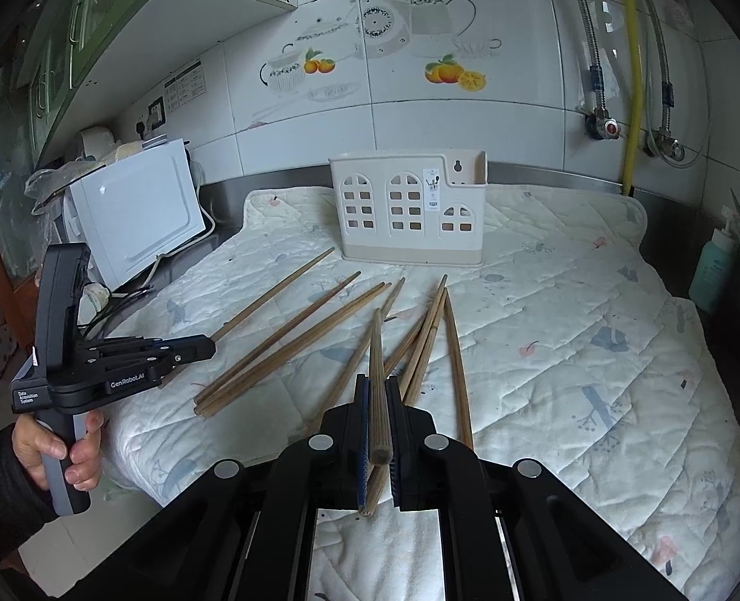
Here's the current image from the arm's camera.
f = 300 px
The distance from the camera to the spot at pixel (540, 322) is 27 cm.
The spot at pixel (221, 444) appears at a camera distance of 19 cm.
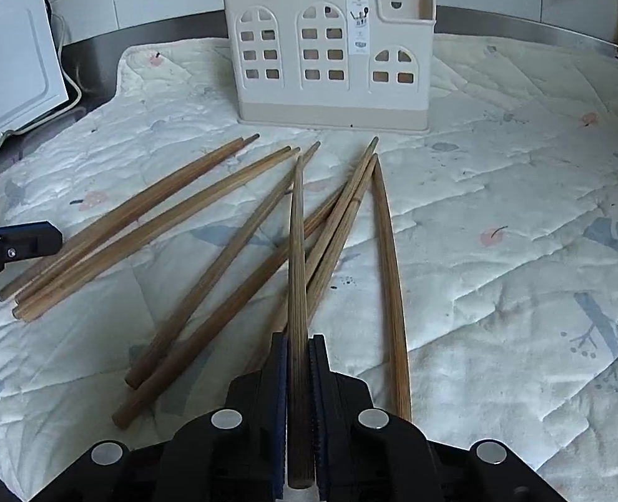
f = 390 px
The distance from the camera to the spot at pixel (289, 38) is 31 cm.
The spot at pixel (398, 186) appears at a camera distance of 26 cm.
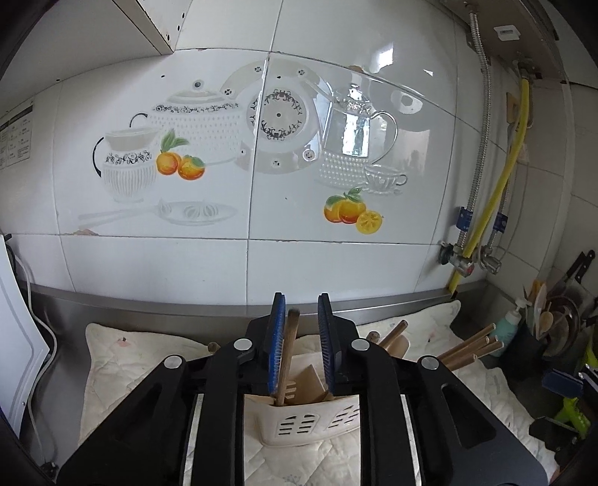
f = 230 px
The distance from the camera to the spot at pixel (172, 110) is 21 cm.
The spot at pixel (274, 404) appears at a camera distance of 17 cm.
